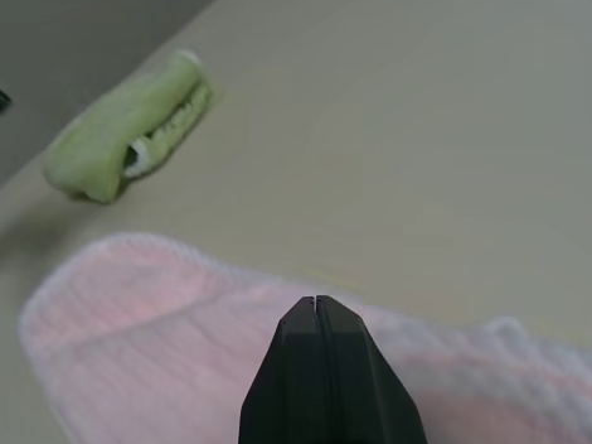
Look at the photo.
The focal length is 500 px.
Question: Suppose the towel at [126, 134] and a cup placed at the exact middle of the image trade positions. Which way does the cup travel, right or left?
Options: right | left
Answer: left

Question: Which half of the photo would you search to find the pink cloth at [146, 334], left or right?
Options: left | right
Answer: left

